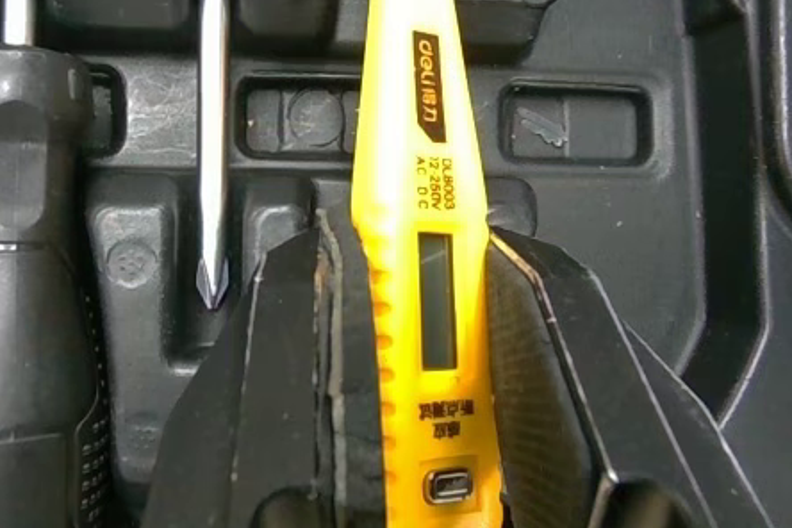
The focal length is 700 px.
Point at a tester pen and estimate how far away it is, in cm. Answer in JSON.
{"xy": [412, 63], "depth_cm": 9.6}
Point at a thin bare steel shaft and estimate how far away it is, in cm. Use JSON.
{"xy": [213, 63], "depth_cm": 10.6}
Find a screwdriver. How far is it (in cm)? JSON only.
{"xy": [2, 382], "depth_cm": 8.9}
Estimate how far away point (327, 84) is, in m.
0.114
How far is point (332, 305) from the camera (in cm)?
7.6
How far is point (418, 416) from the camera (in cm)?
8.5
